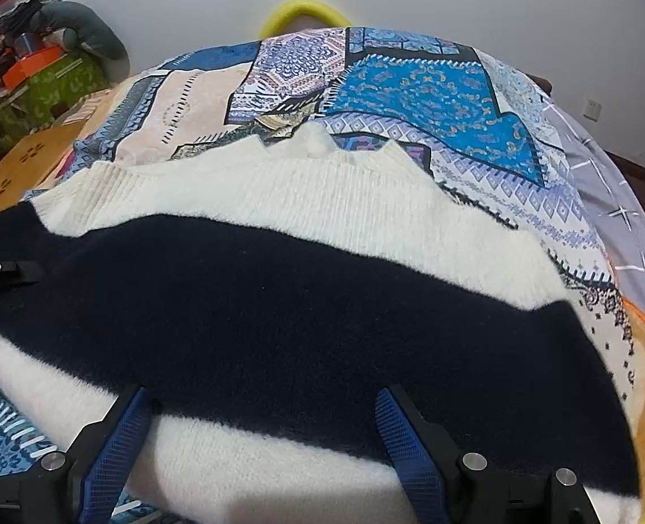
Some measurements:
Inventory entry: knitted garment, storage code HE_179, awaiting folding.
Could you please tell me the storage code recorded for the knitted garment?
The recorded storage code is HE_179.
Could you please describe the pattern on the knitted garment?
It has a wide, dark band across the middle, with cream-white areas above and below it.
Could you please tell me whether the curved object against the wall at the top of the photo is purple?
No, it is yellow.
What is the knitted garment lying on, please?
It is lying on a patchwork-style bedspread.
Please tell me the depth of the bedspread at pixel [430, 91] as seen from the camera. In cm, please.
44.3
Need depth of the sweater at pixel [271, 312] from the camera. In cm, please.
14.0
Next: the point at [284, 88] or the point at [302, 393], which is closer to the camera?
point at [302, 393]
